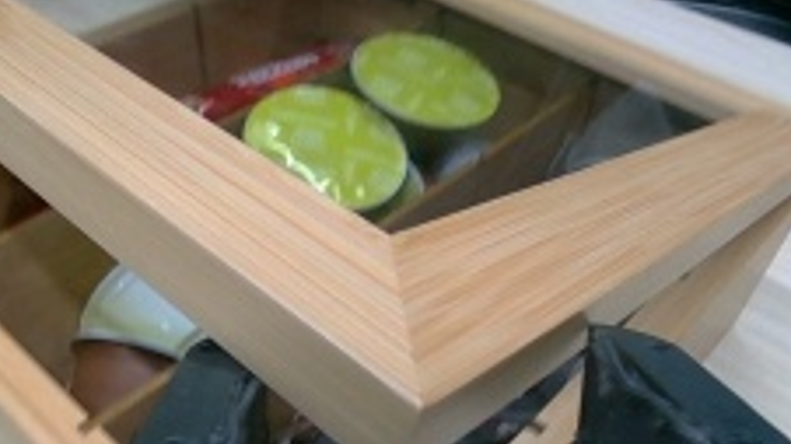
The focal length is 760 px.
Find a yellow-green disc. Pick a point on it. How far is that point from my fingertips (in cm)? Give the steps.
Where the fingertips would meet: at (419, 389), depth ≈ 11.2 cm
Yellow-green disc: at (316, 131), depth ≈ 24.5 cm
Forward = object depth - fingertip depth = 24.5 - 11.2 = 13.3 cm
Right of the fingertips ≈ -2.2 cm
Down from the fingertips ≈ -7.4 cm
Straight-line distance = √(forward² + right² + down²) = √(13.3² + (-2.2)² + (-7.4)²) = 15.4 cm
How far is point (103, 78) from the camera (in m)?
0.126
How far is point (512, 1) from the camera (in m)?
0.292
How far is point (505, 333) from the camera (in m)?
0.088
